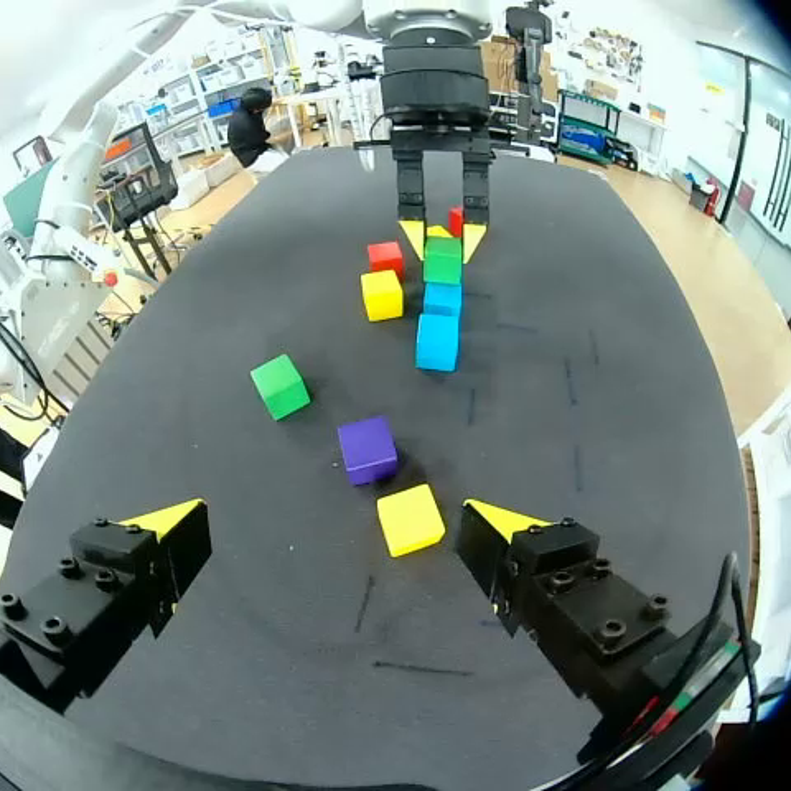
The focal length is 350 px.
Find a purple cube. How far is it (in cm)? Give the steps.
Position in the image: (371, 457)
Edge pixels: (361, 420), (376, 479)
Apparent size = √((376 - 361)² + (479 - 420)²) = 61 px
Real size ≈ 3.7 cm
Distance from the camera = focal length · real size / apparent size = 350 · 3.7 / 61 = 21.2 cm
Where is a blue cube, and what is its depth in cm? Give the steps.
Position in the image: (437, 330)
Edge pixels: (434, 369), (441, 315)
Apparent size = √((441 - 434)² + (369 - 315)²) = 54 px
Real size ≈ 4.1 cm
Distance from the camera = focal length · real size / apparent size = 350 · 4.1 / 54 = 26.6 cm
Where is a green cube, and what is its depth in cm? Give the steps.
Position in the image: (279, 383)
Edge pixels: (268, 362), (293, 410)
Apparent size = √((293 - 268)² + (410 - 362)²) = 54 px
Real size ≈ 3.9 cm
Distance from the camera = focal length · real size / apparent size = 350 · 3.9 / 54 = 25.3 cm
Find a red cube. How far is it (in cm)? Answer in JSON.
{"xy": [386, 256], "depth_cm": 30.9}
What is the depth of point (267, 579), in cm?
18.6
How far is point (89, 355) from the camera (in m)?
0.544
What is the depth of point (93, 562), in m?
0.060
